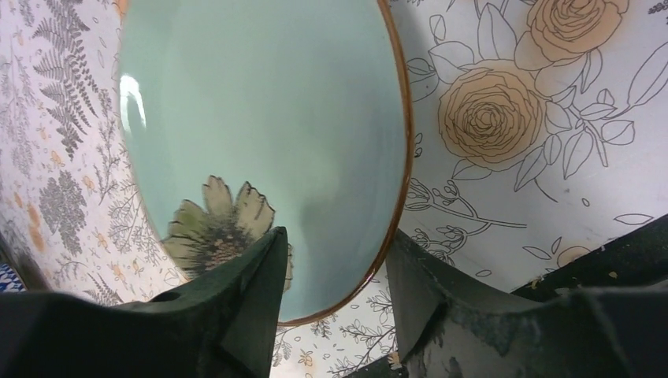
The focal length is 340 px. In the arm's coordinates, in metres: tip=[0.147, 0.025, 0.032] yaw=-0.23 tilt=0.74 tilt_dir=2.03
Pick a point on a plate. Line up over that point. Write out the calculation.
Plate: pixel (263, 92)
Spot straight below the gripper: (359, 216)
Gap right in the image ≈ -0.057 m
Gap up in the image ≈ 0.058 m
Image right, in the arm's axes = (cos(yaw), sin(yaw)) = (cos(-0.23), sin(-0.23)) = (0.974, -0.228)
Image up, in the arm's axes = (-sin(yaw), cos(yaw)) = (0.228, 0.974)
Move = gap right × image right + gap up × image up = -0.057 × (0.974, -0.228) + 0.058 × (0.228, 0.974) = (-0.042, 0.069) m
Goal = tip + move = (0.147, 0.025) + (-0.042, 0.069) = (0.105, 0.094) m
Length of the move = √((-0.042)² + 0.069²) = 0.081 m
Already lined up (within 0.02 m)? 0.081 ≥ 0.02, so no
